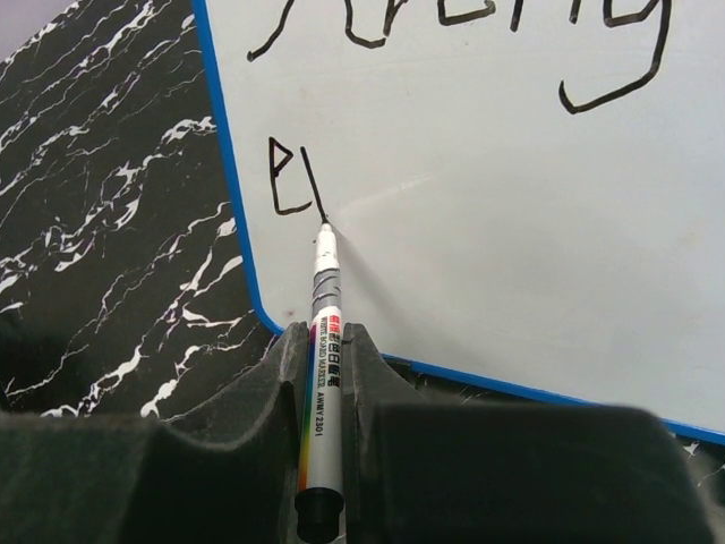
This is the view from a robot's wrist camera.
How far off is the point at 155,185 from the point at 104,139, in millimeters? Number only.
78

Which one is more in the foreground, the marker seen at 322,340 or the point at 104,139?
marker seen at 322,340

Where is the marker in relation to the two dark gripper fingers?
Between the two fingers

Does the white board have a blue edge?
Yes, the white board has a blue edge.

If you measured straight from the marker seen at 322,340 to the point at 529,145 with a ruler, what would you get, in millimeters? Number only.
94

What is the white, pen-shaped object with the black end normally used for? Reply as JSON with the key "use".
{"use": "writing on a whiteboard"}

